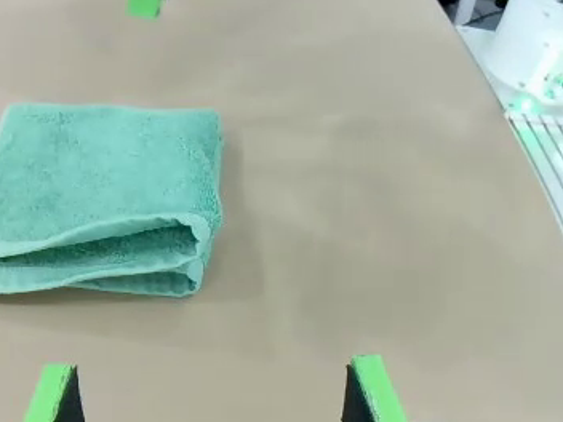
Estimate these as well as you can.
From the look of it, the surface at (208, 245) is 37 cm from the camera.
Relative to the surface at (199, 421), the surface at (344, 205) is further back by 13 cm.
In camera coordinates, the surface at (445, 309) has a depth of 38 cm.
The surface at (186, 214) has a depth from the camera of 37 cm.
The distance between the lens and the surface at (483, 87) is 58 cm.
Taking depth into account, the surface at (483, 87) and the surface at (322, 82) are 18 cm apart.
The surface at (322, 82) appears at a camera distance of 54 cm.
